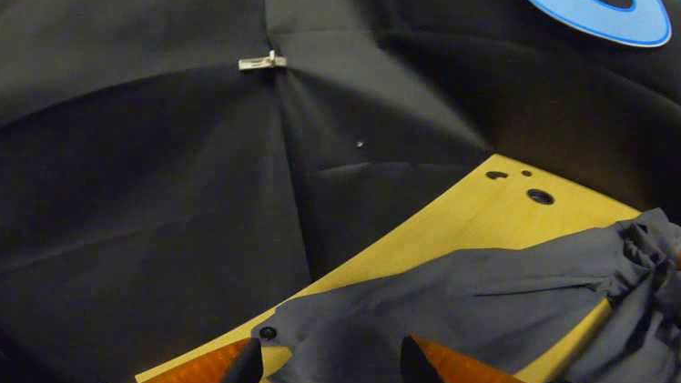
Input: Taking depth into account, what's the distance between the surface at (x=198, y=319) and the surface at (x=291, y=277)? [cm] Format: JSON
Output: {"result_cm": 25.7}
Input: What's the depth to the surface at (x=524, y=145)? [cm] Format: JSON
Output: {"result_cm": 51.7}
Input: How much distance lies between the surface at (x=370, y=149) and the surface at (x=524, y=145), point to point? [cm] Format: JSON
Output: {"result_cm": 33.8}
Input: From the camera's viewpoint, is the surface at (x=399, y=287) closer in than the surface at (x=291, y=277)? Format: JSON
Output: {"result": true}
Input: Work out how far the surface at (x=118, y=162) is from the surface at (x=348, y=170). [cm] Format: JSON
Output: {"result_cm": 46.6}
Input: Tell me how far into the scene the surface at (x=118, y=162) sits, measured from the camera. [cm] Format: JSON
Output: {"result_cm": 38.4}
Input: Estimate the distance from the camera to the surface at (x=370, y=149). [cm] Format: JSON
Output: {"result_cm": 63.1}
